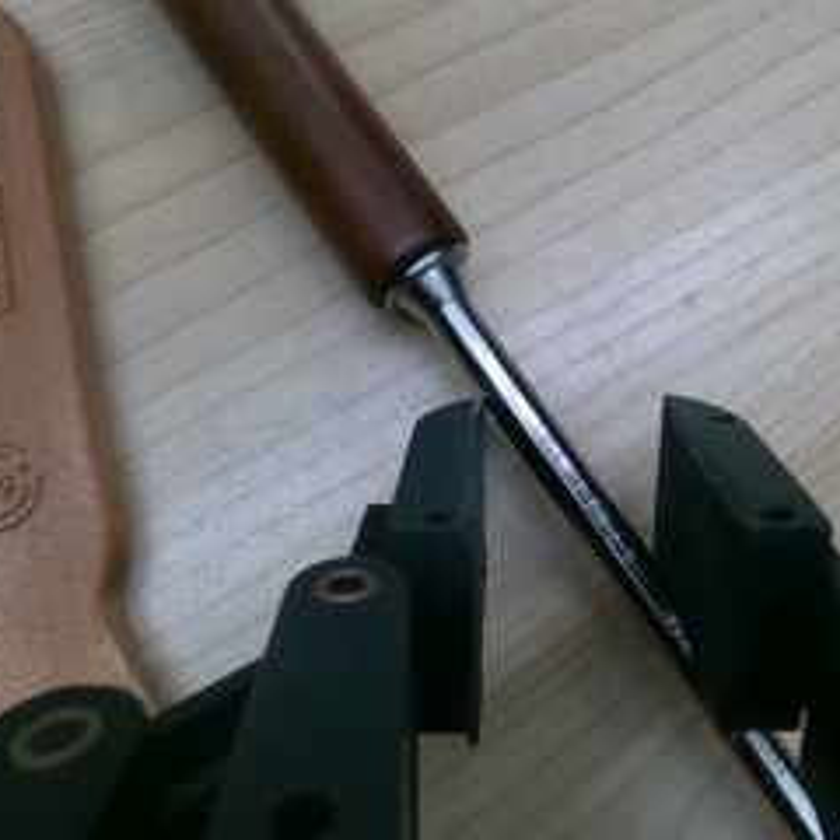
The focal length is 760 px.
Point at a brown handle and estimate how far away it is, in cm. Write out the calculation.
Position in the image: (383, 218)
Opposite edges: (272, 154), (360, 90)
Size in pixels = sqrt((360 - 272)^2 + (154 - 90)^2) = 109 px
Physical size: about 1.6 cm
Depth = focal length * physical size / size in pixels = 760 * 1.6 / 109 = 11.2 cm
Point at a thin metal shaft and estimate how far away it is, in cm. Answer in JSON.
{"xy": [428, 295], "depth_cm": 9.7}
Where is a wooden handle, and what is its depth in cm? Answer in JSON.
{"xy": [15, 533], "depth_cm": 9.9}
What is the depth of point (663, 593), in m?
0.092
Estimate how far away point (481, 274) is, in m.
0.120
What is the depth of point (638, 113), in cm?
12.9
